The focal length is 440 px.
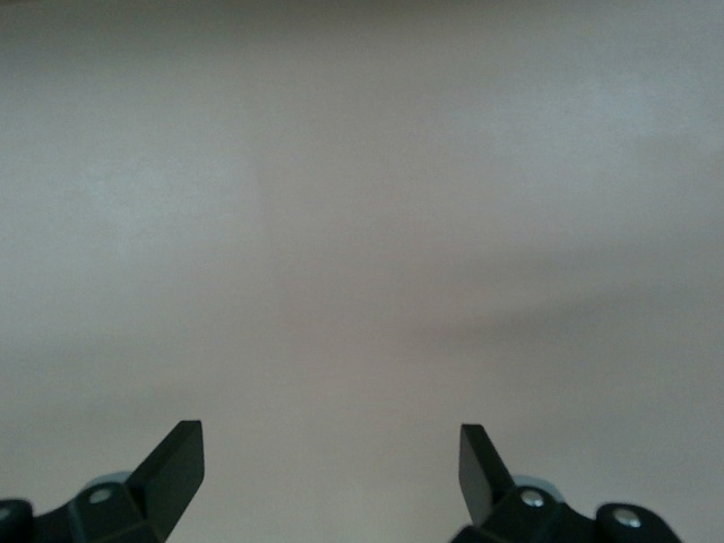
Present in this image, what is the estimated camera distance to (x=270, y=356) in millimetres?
562

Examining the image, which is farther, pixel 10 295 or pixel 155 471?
pixel 10 295

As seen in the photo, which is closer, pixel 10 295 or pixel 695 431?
pixel 10 295

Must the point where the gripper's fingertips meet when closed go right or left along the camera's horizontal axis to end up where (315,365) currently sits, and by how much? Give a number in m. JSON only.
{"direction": "left", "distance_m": 0.054}

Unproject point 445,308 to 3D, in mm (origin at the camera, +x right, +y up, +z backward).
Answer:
(103, -45, -562)

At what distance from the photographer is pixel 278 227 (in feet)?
1.767

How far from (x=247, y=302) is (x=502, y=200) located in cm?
34.4

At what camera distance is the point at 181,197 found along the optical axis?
52.8cm

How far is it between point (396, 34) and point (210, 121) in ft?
0.793

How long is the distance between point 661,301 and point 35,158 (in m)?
0.803

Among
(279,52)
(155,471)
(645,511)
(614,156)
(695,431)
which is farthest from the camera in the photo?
(695,431)

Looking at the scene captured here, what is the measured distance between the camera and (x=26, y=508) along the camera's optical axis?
106 mm

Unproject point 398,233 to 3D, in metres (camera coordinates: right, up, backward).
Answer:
(0.042, 0.049, -0.546)

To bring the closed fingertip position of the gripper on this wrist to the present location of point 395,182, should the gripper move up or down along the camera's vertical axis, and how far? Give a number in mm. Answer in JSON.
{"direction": "up", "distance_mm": 171}

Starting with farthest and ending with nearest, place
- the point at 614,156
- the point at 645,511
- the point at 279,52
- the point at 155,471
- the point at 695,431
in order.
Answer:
the point at 695,431 > the point at 614,156 > the point at 279,52 > the point at 155,471 > the point at 645,511

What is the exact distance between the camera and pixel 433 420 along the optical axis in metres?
0.584

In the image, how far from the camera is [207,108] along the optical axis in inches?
20.26

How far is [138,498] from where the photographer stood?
11.2 centimetres

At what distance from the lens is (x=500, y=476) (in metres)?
0.114

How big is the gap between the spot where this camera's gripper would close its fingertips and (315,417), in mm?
437

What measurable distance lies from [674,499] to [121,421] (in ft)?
2.529

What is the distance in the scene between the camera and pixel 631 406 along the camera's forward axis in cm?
59.3

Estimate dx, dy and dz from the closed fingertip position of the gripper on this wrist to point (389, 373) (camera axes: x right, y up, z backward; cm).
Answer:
(4.3, -7.2, -40.8)

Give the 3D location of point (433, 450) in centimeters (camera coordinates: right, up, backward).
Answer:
(9.3, -24.1, -59.1)

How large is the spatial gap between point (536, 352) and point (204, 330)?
0.432m

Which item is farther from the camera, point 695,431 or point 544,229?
point 695,431

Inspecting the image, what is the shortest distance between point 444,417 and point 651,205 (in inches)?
15.07
